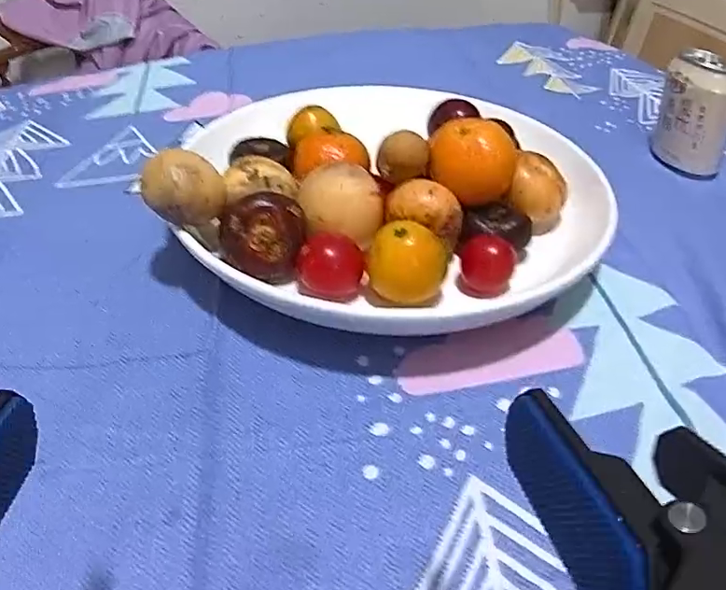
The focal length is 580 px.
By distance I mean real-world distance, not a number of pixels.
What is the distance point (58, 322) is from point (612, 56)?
0.635 metres

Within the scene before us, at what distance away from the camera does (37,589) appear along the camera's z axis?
0.159 metres

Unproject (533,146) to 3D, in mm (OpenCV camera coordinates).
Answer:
(119, -99, 374)

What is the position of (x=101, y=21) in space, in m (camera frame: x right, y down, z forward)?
(-0.494, -0.525, 0.931)

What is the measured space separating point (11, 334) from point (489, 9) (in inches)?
59.74

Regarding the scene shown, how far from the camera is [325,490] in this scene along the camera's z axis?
8.10 inches

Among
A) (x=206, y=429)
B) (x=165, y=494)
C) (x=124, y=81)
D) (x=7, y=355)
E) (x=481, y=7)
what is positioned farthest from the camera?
(x=481, y=7)

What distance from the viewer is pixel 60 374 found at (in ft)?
0.776

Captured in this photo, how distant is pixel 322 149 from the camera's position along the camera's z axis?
319mm

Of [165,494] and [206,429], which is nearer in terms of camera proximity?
[165,494]

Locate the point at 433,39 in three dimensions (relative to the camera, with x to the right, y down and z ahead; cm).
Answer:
(9.0, -29.2, 61.8)

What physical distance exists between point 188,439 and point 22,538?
78 millimetres

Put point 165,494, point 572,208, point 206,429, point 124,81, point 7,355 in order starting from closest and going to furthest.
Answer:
1. point 165,494
2. point 206,429
3. point 7,355
4. point 572,208
5. point 124,81

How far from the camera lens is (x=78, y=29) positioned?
0.936m

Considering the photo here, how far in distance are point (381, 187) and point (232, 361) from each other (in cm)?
11.7

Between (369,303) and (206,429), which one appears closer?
(206,429)

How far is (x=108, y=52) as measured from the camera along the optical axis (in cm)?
96.1

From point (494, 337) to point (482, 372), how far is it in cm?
2.3

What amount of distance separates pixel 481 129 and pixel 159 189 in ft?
0.534

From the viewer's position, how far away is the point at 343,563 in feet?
0.602

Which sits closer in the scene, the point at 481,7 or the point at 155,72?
the point at 155,72

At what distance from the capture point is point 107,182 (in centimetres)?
37.2

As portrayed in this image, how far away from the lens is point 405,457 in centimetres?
21.9
